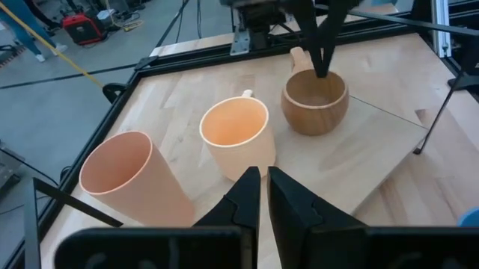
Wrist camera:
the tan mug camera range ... 37.8 centimetres
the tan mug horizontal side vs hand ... right
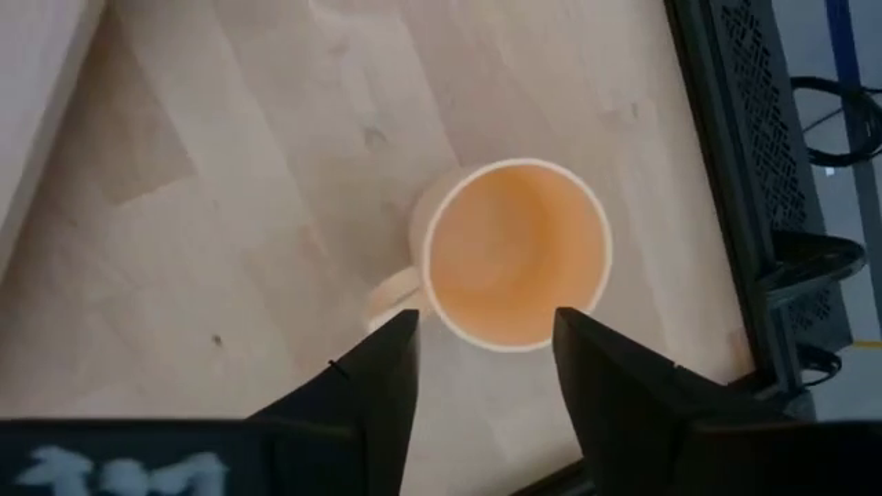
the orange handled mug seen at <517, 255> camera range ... 28.0 centimetres
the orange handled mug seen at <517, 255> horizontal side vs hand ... right
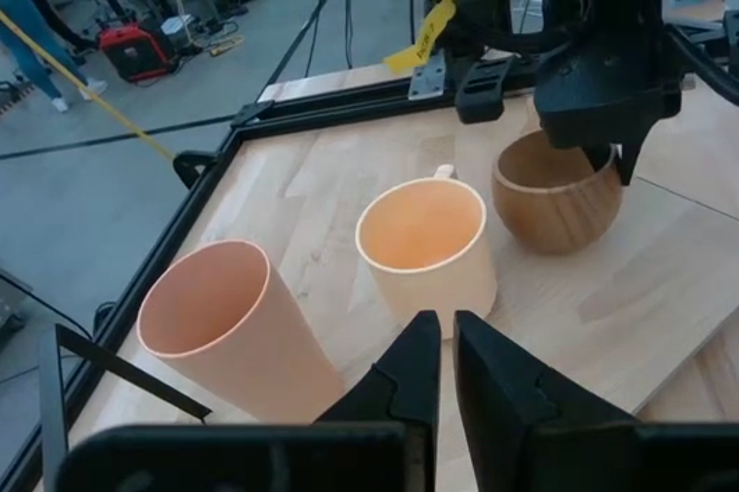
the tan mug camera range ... 30.4 centimetres
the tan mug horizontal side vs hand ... right
